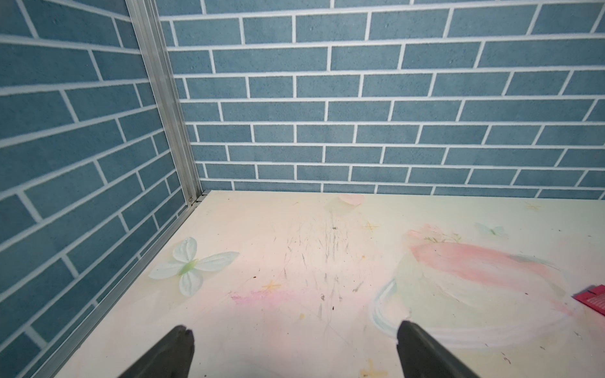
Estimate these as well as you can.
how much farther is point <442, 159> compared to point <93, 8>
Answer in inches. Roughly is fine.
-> 6 inches.
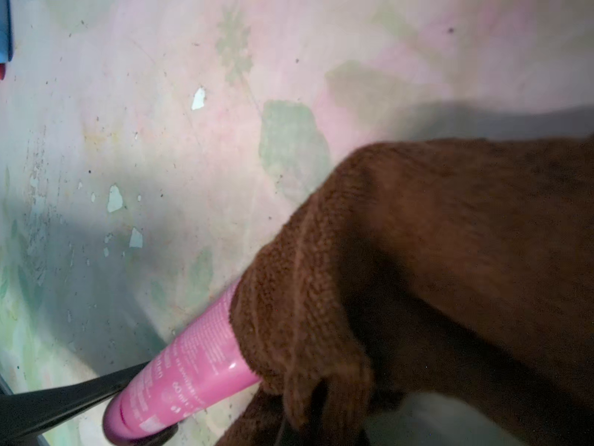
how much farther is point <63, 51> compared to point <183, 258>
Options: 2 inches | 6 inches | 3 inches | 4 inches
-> 3 inches
